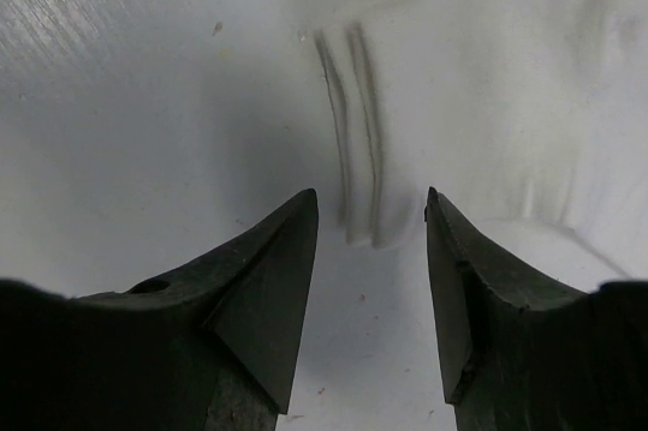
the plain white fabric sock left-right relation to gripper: Right
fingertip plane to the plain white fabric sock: 47mm
